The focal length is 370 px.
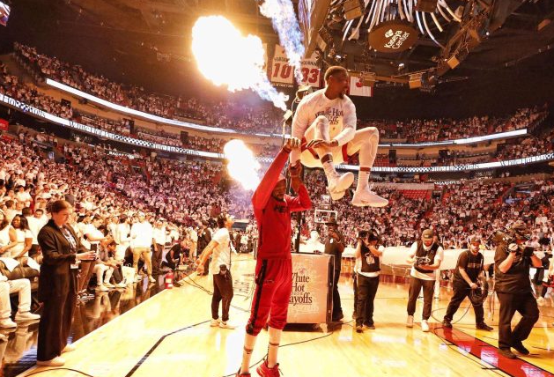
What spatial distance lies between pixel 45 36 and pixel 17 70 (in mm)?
3641

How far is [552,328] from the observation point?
801cm

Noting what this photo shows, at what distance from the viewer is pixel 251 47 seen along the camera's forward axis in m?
9.06

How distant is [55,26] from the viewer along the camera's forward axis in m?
25.1

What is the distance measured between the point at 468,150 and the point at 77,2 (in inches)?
1252

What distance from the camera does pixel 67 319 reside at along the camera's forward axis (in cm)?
452

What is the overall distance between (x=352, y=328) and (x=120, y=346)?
4.18 metres

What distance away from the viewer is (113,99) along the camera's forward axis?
29081mm

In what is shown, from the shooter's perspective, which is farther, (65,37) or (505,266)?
(65,37)

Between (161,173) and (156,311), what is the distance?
2422cm

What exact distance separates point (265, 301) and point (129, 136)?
29300mm

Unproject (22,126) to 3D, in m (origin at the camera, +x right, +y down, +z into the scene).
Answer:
(-15.76, -3.84, 22.59)

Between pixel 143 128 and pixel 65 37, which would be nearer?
pixel 65 37

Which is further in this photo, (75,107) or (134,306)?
(75,107)

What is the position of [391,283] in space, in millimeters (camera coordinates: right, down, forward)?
(4685, 3888, 15197)

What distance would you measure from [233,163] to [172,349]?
30.6 m

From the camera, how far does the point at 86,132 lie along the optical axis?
2674cm

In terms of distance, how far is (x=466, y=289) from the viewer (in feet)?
24.2

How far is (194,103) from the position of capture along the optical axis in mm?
35001

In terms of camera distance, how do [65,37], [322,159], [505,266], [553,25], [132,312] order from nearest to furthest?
[322,159]
[505,266]
[132,312]
[553,25]
[65,37]

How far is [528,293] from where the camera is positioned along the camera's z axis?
5649 millimetres

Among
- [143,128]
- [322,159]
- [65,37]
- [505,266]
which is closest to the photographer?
[322,159]

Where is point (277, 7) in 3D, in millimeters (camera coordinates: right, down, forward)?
(-4, -3482, 7180)
